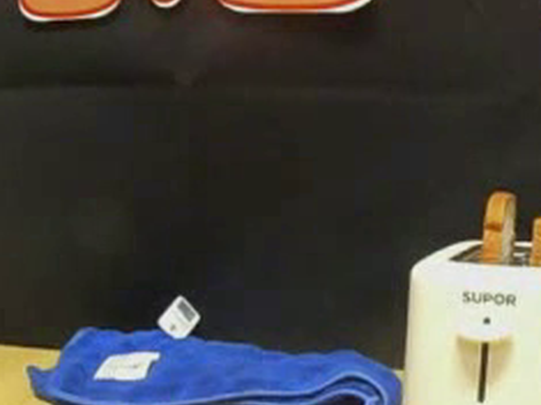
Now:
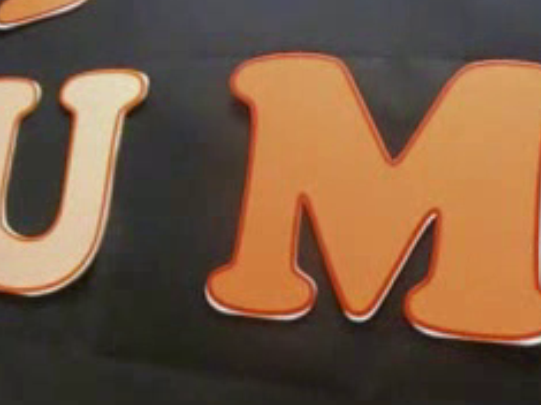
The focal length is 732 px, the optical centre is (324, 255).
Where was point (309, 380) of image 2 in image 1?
[127, 78]
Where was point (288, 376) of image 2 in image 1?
[107, 77]
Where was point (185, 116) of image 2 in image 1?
out of view
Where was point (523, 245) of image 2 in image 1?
out of view
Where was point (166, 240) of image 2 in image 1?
out of view
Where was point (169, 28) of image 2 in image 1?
out of view
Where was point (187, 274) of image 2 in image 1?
out of view
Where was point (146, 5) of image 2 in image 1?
out of view
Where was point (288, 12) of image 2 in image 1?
out of view
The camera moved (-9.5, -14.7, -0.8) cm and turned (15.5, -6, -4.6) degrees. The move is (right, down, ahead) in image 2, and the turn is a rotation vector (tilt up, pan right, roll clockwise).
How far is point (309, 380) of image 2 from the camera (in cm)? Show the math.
In image 1: (127, 78)
Lens distortion: too large to triangulate
Depth ≈ 70.6 cm
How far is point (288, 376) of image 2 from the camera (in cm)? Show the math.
In image 1: (107, 77)
Lens distortion: too large to triangulate
Depth ≈ 71.2 cm
